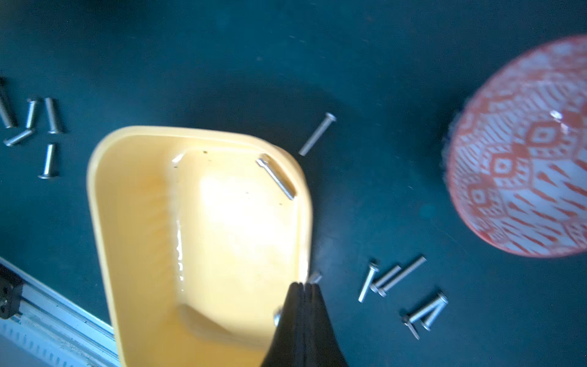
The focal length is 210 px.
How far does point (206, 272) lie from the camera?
227 millimetres

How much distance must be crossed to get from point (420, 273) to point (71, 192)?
392 millimetres

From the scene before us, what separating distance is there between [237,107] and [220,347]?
0.242 m

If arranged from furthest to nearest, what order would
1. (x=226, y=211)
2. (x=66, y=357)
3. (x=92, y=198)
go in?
1. (x=66, y=357)
2. (x=226, y=211)
3. (x=92, y=198)

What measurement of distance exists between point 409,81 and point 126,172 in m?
0.238

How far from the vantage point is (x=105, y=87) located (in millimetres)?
206

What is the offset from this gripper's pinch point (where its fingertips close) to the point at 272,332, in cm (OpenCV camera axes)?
(-3.0, 11.0, 13.6)

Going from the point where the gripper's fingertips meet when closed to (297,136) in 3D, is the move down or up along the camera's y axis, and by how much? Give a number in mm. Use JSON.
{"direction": "up", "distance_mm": 88}

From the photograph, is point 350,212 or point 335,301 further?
point 335,301

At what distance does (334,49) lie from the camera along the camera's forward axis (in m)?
0.172

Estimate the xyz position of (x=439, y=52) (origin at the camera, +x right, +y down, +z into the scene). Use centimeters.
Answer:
(11.1, -9.4, 16.2)

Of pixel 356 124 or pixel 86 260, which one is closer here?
pixel 356 124

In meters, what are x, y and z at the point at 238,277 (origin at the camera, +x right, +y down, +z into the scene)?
(-0.065, 0.099, 0.224)

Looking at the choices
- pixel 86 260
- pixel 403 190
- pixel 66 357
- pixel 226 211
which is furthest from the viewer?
pixel 66 357

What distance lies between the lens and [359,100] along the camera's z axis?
17.7 cm

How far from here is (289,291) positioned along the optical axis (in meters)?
0.087

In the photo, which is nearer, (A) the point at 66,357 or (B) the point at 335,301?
(B) the point at 335,301

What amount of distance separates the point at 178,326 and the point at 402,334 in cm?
24.3

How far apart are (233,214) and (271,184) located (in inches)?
2.01

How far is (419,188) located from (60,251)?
0.424 m

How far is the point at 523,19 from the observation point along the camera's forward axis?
5.93 inches

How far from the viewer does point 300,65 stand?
0.178 m

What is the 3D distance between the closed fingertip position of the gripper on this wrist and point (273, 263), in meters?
0.127

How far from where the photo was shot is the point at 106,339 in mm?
281

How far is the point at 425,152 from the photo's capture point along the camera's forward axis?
0.178 m

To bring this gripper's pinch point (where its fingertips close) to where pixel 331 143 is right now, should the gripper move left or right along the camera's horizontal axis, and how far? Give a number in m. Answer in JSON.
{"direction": "right", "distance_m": 0.029}

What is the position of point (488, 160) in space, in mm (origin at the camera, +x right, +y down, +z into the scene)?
(147, -14, 158)
